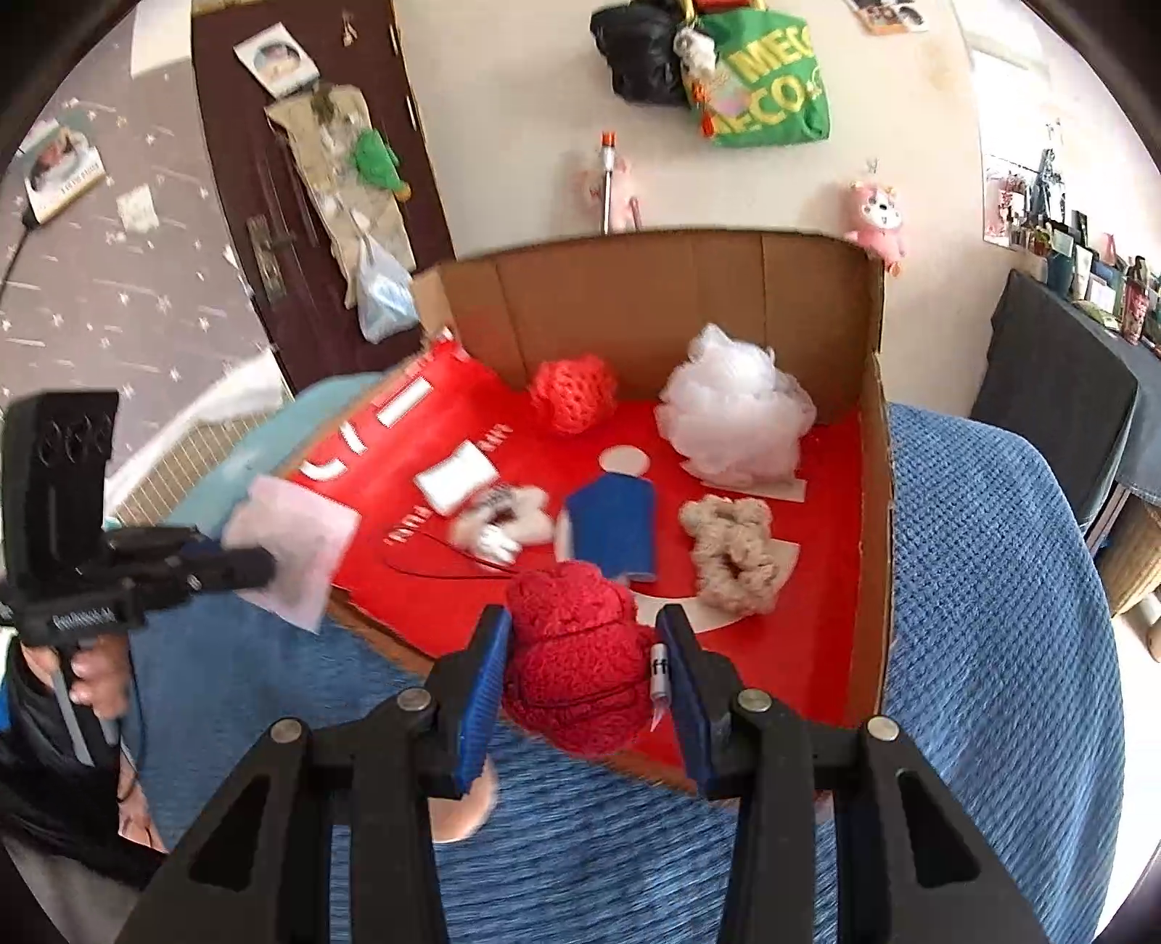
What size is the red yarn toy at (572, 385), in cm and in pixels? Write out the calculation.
True size ≈ 5.1 cm
Edges: (568, 360), (581, 432)
Apparent size = √((581 - 568)² + (432 - 360)²) = 73 px
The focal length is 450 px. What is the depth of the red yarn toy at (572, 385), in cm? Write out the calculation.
Depth = focal length × true size / apparent size = 450 × 5.1 / 73 = 31.4 cm
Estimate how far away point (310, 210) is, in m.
0.897
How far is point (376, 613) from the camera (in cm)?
23.0
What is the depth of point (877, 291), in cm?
18.7
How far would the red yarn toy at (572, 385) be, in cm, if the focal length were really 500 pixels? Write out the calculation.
Depth = focal length × true size / apparent size = 500 × 5.1 / 73 = 34.9 cm
